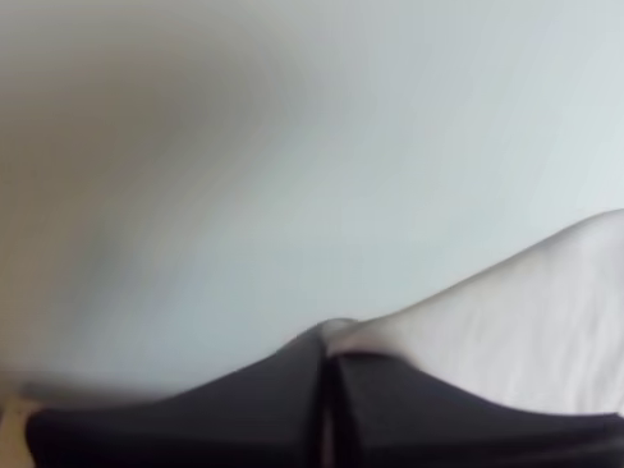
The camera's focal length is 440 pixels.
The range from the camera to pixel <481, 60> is 57.7 centimetres.
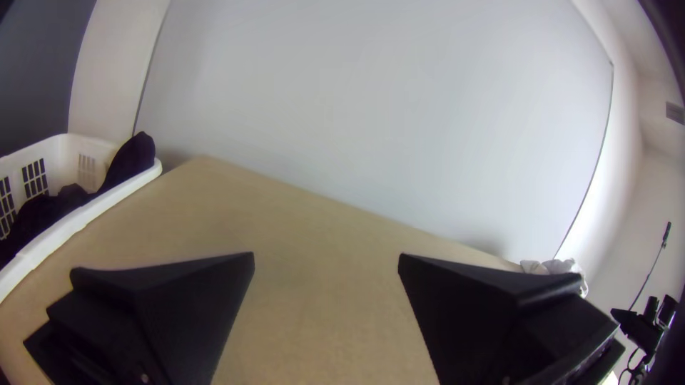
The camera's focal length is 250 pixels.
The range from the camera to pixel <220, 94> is 59.3 centimetres.
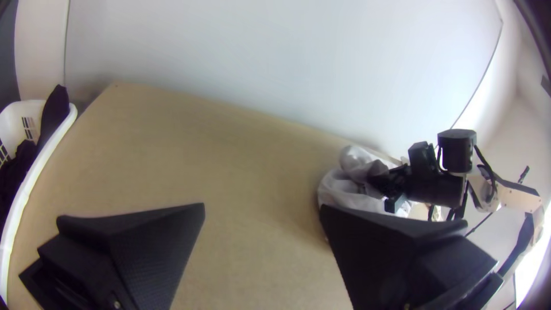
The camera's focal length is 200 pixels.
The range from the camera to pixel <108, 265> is 3.6 centimetres.
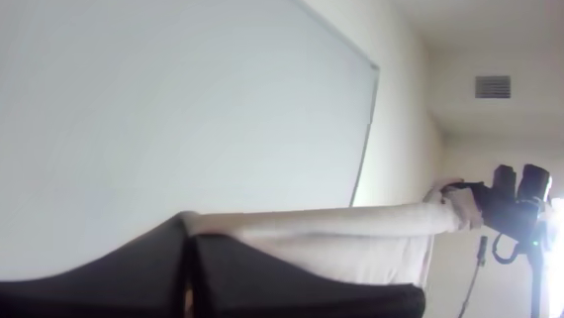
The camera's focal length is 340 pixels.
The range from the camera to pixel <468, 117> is 182.3 centimetres.
